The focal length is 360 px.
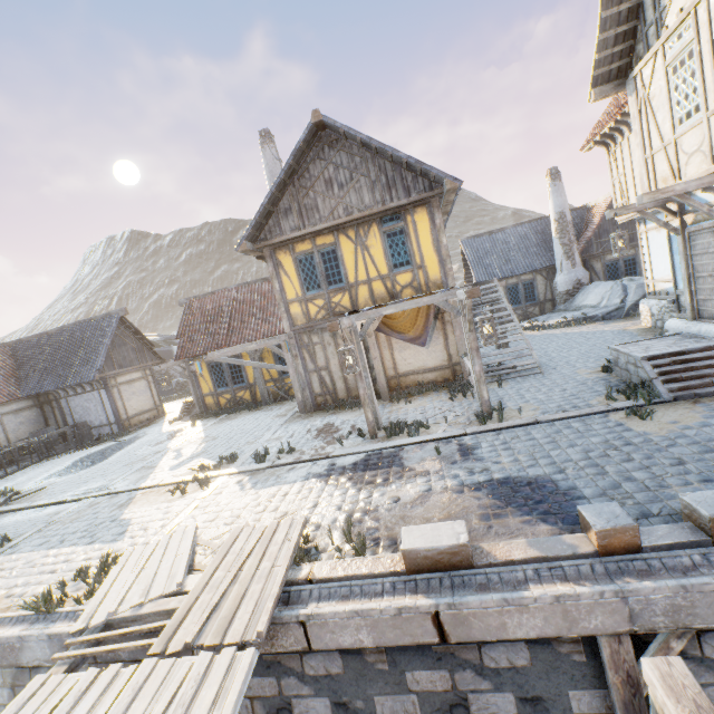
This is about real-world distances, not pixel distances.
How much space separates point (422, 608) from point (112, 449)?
15765 mm

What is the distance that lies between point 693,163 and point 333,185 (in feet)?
28.4

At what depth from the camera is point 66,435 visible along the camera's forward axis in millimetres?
16578

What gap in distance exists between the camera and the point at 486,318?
652 cm

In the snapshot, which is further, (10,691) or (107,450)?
(107,450)

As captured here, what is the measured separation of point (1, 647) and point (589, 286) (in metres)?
23.4

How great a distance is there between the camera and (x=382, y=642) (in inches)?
146

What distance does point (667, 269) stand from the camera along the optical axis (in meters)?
11.7

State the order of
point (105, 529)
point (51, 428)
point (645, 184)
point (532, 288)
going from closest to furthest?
point (105, 529) → point (645, 184) → point (51, 428) → point (532, 288)

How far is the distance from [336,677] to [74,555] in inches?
219

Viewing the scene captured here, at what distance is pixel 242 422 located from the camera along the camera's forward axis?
45.7 feet

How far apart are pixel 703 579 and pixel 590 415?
4315mm

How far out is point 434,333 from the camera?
11672 mm

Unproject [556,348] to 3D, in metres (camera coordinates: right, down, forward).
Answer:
(7.45, -0.31, 13.36)

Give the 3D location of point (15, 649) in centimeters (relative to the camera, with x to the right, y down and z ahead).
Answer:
(-445, 381, 464)

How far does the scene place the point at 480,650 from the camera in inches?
147

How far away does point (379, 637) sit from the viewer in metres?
3.71

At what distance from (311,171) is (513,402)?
9.06 metres

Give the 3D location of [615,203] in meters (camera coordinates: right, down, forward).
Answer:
(9.34, -5.55, 12.91)

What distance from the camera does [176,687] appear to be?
3105 millimetres

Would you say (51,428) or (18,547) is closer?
(18,547)

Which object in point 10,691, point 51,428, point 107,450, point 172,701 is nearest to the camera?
point 172,701

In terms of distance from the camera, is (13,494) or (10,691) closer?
(10,691)
